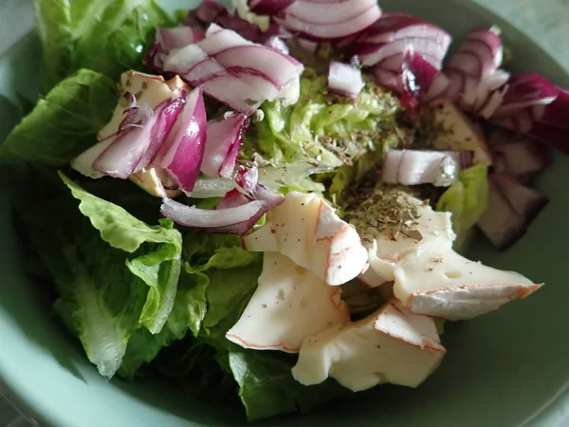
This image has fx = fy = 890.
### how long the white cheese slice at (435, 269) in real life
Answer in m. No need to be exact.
0.05m

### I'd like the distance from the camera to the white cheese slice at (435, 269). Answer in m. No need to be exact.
0.25m

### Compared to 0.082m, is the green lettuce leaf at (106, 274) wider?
no

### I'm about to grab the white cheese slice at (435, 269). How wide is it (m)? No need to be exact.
0.03m

